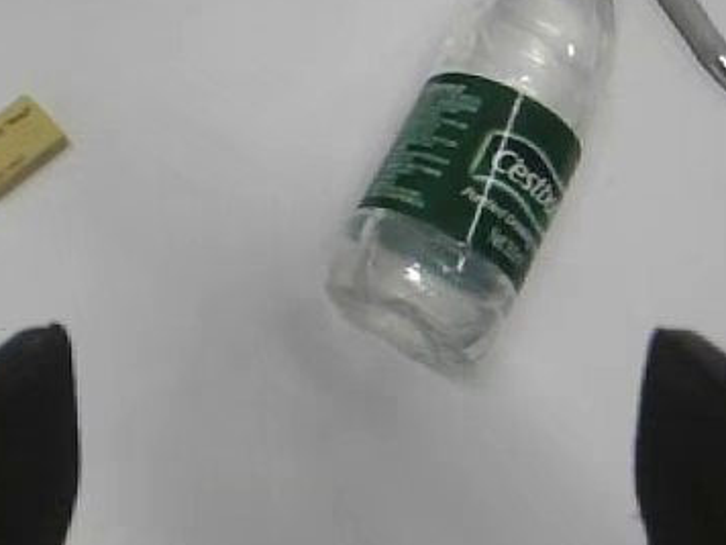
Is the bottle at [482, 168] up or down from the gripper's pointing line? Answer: Down
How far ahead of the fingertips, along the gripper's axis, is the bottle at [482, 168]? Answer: Roughly 172 mm
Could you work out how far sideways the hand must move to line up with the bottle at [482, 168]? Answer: 39 mm right
